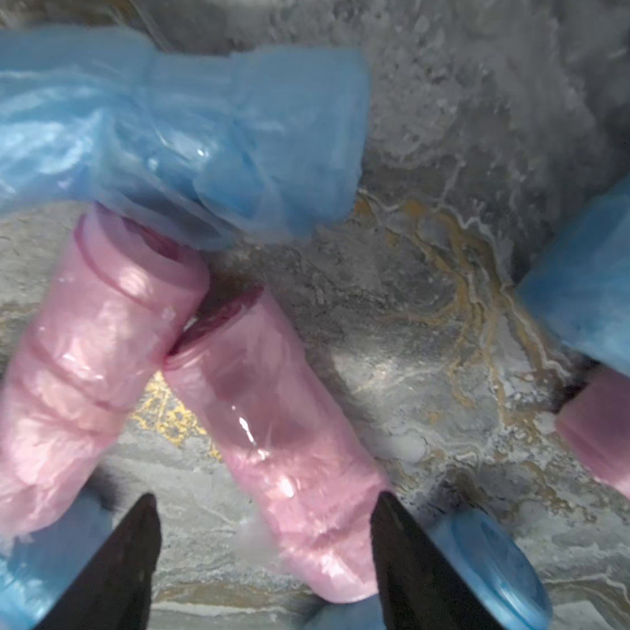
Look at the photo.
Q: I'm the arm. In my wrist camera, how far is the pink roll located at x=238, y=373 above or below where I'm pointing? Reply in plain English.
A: Moving 0.9 inches up aligns it.
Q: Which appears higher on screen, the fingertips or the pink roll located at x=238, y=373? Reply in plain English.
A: In the picture, the pink roll located at x=238, y=373 appears higher than the fingertips.
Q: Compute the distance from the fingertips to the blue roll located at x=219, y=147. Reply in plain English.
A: Around 3.3 inches to the blue roll located at x=219, y=147.
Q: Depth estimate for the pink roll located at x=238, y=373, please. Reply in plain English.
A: The pink roll located at x=238, y=373 sits about 4.1 inches away.
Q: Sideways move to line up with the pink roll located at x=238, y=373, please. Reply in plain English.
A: Close to 0.4 inches left.
